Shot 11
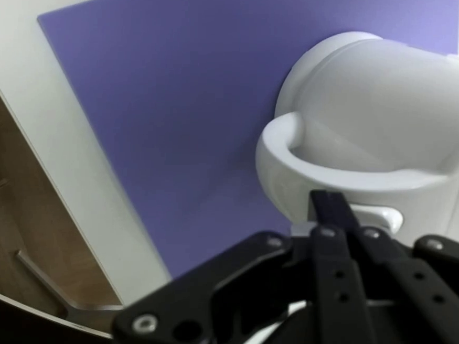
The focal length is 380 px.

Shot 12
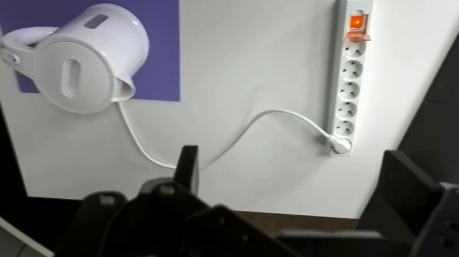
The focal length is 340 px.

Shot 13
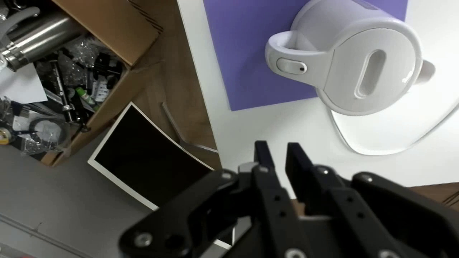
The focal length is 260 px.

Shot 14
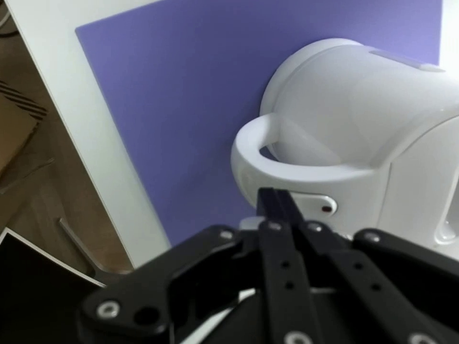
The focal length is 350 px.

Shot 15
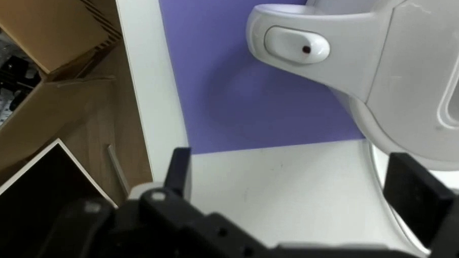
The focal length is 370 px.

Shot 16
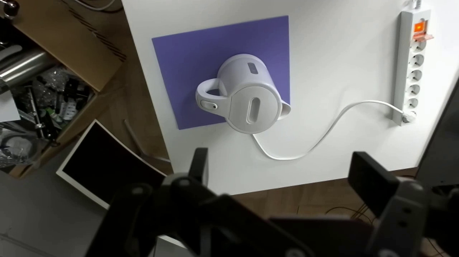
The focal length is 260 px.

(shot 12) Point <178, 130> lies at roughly 0.729 m from the camera.
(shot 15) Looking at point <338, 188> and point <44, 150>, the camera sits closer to point <338, 188>.
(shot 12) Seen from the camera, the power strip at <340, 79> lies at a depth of 0.632 m.
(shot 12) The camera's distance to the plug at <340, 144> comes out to 0.692 m.
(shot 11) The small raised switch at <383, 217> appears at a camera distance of 0.163 m.
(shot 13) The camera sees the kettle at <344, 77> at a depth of 0.315 m.
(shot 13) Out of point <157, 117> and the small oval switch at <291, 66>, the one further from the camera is point <157, 117>.
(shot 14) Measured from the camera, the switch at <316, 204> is 0.197 m away.
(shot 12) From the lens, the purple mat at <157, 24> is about 0.607 m away.
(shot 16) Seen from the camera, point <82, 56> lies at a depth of 0.949 m.
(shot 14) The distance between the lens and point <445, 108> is 0.184 m.
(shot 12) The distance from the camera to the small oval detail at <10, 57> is 0.461 m.
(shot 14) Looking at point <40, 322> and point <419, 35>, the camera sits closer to point <419, 35>.
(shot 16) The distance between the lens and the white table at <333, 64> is 0.697 m.
